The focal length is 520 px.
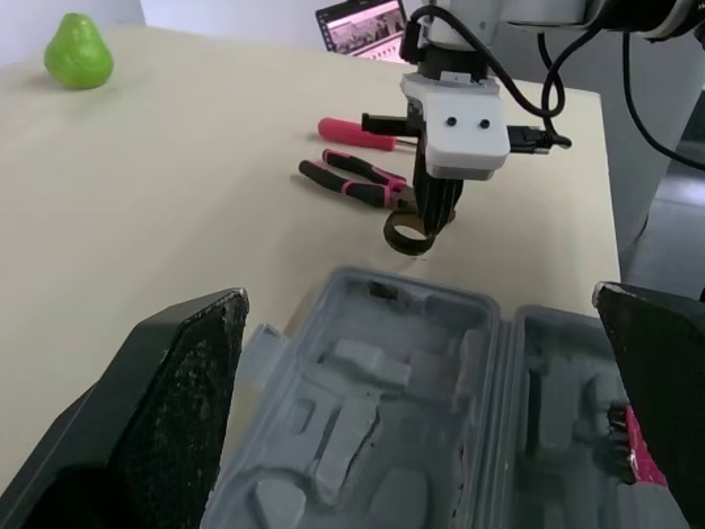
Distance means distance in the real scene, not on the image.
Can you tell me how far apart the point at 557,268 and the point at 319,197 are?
21.6 cm

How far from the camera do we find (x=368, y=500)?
0.25 metres

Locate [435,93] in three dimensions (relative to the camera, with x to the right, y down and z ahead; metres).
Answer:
(0.049, -0.101, 0.302)

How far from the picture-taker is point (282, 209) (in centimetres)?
46.5

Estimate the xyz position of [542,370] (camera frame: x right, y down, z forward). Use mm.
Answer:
(111, 62, 298)

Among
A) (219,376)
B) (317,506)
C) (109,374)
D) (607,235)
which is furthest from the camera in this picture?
(607,235)

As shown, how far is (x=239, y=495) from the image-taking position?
0.25 m

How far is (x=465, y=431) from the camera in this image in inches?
10.56

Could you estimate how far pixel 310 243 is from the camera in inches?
16.70

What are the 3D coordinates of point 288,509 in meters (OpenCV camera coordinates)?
(-0.030, 0.115, 0.247)

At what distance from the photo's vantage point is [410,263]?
0.40m

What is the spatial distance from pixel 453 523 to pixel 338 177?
0.32 metres

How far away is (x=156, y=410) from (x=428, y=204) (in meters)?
0.31

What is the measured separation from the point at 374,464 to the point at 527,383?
0.10 m

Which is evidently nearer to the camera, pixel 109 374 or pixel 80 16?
pixel 109 374

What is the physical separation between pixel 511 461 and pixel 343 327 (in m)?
0.13

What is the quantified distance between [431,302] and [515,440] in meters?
0.11

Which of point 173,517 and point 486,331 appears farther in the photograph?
point 486,331

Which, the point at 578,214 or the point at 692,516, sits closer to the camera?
the point at 692,516

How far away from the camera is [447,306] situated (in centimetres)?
34.6

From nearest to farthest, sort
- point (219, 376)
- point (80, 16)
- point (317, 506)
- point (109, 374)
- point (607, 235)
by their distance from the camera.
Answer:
point (109, 374) < point (219, 376) < point (317, 506) < point (607, 235) < point (80, 16)

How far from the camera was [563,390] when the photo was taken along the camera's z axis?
0.942ft

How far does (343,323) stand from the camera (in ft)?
1.11
